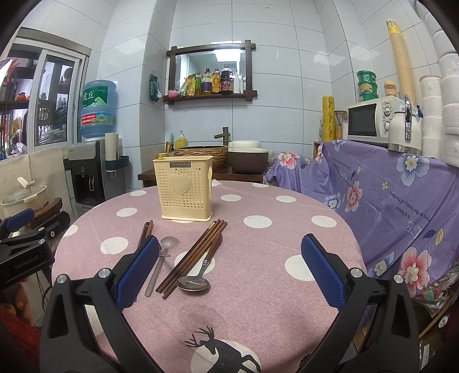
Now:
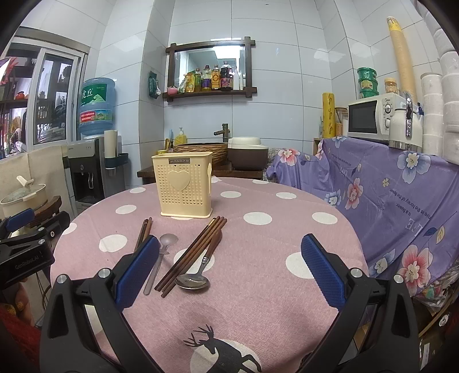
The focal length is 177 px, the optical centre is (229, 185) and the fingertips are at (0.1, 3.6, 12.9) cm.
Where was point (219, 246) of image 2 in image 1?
[219, 249]
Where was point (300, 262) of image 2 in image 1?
[299, 264]
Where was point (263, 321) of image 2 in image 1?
[263, 322]
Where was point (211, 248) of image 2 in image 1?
[211, 251]
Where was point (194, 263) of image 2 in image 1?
[194, 265]
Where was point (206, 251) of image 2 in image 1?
[207, 254]
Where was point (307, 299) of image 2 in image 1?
[306, 300]
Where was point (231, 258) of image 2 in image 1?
[231, 260]
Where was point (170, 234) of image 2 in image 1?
[171, 237]
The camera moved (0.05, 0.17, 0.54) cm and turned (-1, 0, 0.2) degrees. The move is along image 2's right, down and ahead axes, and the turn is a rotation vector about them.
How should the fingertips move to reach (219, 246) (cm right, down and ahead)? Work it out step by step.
Same point in image 1: (219, 249)
Lens distortion: small
With the camera's turn undone = (219, 249) rotated by (1, 0, -0.2) degrees = (219, 246)
Shift in x = 219 - 219 = 0 px, too small to triangulate
Depth ≈ 31.4 cm
Right of the camera ≈ -2.0 cm
Down from the camera ≈ 11.4 cm
From the fingertips = (right, down, depth) - fingertips = (-2.0, 11.4, 31.4) - (0.1, 3.6, 12.9) = (-2.1, 7.8, 18.5) cm
Between the fingers? no
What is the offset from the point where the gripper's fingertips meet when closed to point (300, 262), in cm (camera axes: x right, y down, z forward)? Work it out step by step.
Same point in image 1: (299, 264)
Lens distortion: too large to triangulate
Depth ≈ 25.8 cm
Right of the camera ≈ 11.9 cm
Down from the camera ≈ 12.9 cm
From the fingertips = (right, down, depth) - fingertips = (11.9, 12.9, 25.8) - (0.1, 3.6, 12.9) = (11.8, 9.3, 12.9) cm
Between the fingers? no
